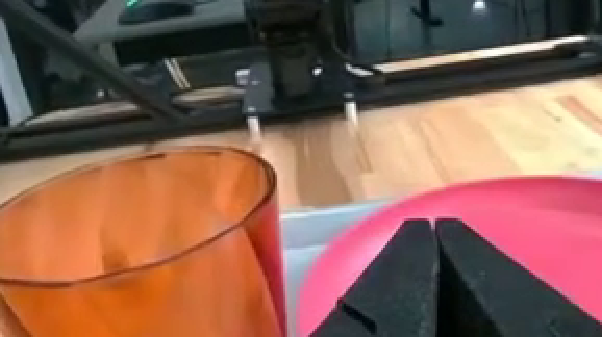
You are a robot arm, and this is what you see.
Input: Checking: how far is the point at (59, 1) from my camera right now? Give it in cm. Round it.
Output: 326 cm
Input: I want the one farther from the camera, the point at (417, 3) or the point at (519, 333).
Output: the point at (417, 3)
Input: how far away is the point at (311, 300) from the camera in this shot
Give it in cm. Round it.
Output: 38 cm
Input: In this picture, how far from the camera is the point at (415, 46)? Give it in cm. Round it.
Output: 373 cm
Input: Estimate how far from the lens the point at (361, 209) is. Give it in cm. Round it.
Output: 50 cm
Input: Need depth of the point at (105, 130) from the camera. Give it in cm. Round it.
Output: 77 cm
